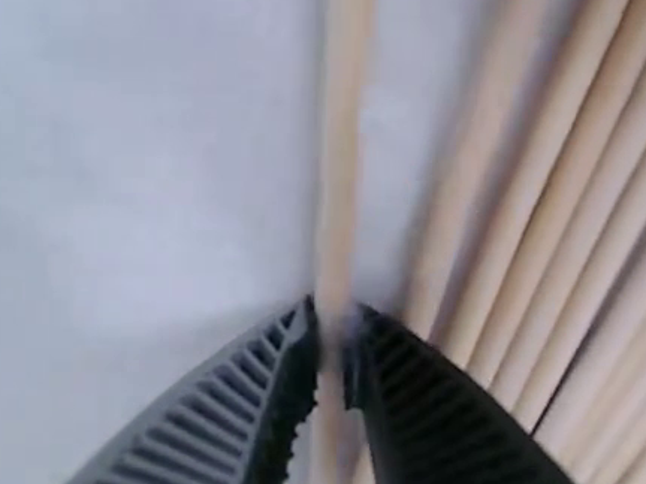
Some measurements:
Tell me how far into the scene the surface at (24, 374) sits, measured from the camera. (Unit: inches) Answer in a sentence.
Relative to the camera, the surface at (24, 374) sits at a depth of 5.2 inches.
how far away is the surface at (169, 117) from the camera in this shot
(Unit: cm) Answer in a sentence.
The depth of the surface at (169, 117) is 10.6 centimetres.
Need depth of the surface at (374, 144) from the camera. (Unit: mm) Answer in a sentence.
The surface at (374, 144) has a depth from the camera of 108 millimetres.
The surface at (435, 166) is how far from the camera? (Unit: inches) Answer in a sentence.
The z-distance from the camera to the surface at (435, 166) is 4.3 inches.
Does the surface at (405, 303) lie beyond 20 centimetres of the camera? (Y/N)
N.
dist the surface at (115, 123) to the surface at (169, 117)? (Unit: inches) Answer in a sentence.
The segment joining the surface at (115, 123) and the surface at (169, 117) has a length of 0.3 inches.
